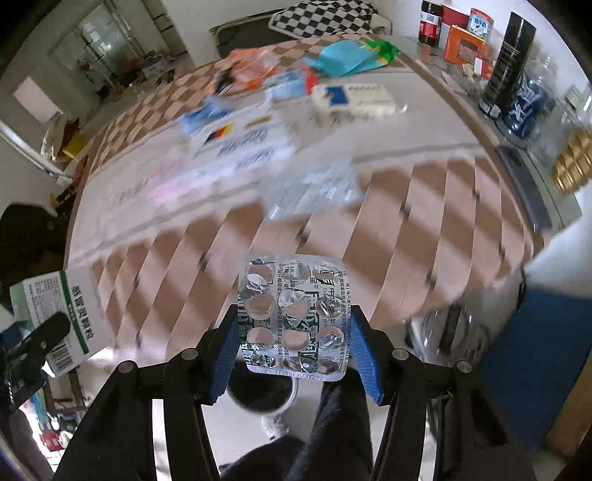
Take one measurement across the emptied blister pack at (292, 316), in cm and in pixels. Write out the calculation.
Real size ≈ 5.3 cm
Endpoints: (237, 315), (349, 319)
Size in pixels = √((349 - 237)² + (319 - 315)²) = 112 px
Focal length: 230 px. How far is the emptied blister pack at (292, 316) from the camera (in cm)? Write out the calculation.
Depth = focal length × real size / size in pixels = 230 × 5.3 / 112 = 10.9 cm
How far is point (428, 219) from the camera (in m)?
0.215
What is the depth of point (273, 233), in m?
0.241
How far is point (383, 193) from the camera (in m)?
0.232
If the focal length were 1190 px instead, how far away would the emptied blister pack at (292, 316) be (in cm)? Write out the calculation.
Depth = focal length × real size / size in pixels = 1190 × 5.3 / 112 = 56.3 cm
